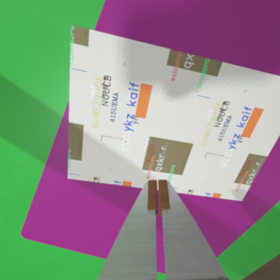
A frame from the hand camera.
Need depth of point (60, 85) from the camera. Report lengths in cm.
24.3 cm
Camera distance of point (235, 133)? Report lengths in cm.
26.9 cm
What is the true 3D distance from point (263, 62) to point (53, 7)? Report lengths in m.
0.242 m
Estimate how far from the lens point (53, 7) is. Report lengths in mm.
205 mm
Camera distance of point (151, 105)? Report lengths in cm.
25.1 cm
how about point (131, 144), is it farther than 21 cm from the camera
yes
